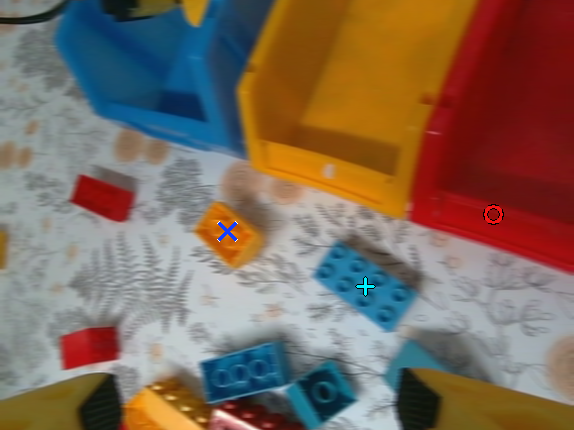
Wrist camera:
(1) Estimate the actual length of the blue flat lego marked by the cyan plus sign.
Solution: The object referred to as the blue flat lego marked by the cyan plus sign is roughly 6.3 cm long.
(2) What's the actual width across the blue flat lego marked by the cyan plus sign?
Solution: The span of the blue flat lego marked by the cyan plus sign from edge to edge is 3.1 cm.
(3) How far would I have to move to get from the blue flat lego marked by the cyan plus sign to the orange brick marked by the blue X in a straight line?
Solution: Between the blue flat lego marked by the cyan plus sign and the orange brick marked by the blue X, the distance is 11.0 cm.
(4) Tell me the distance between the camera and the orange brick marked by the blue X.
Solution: The orange brick marked by the blue X has a depth from the camera of 30.5 cm.
